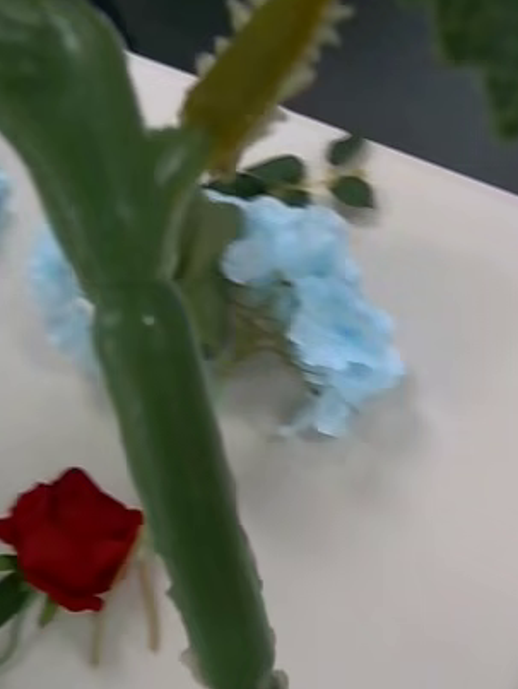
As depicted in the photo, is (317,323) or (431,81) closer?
(317,323)

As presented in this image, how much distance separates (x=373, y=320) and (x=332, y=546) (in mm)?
137

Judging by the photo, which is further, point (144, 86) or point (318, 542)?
point (144, 86)

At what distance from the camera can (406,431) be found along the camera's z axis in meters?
0.413

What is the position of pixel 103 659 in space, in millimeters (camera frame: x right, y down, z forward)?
(-96, 194, 408)

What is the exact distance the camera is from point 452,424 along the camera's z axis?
0.405m

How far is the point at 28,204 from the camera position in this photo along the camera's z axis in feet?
2.044

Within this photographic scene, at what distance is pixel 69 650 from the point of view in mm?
418

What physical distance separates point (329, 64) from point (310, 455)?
1414mm

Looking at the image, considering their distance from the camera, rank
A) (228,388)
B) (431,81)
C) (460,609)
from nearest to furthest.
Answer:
1. (460,609)
2. (228,388)
3. (431,81)

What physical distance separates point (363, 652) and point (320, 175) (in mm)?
343

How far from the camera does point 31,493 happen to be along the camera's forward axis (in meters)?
0.428

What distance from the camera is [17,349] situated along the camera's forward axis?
547 millimetres

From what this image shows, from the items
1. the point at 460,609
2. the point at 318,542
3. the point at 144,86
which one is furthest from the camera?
the point at 144,86

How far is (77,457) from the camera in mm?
482

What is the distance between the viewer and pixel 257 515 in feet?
1.377

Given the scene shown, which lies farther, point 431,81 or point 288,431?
point 431,81

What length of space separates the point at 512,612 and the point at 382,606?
71 millimetres

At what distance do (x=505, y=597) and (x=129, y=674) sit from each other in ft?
0.746

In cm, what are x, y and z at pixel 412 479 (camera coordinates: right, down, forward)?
(9.3, 8.2, 39.8)

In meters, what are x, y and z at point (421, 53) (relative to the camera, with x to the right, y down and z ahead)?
(0.370, -0.658, 1.542)

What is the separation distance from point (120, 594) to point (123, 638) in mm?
28

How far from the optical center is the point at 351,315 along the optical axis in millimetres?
377
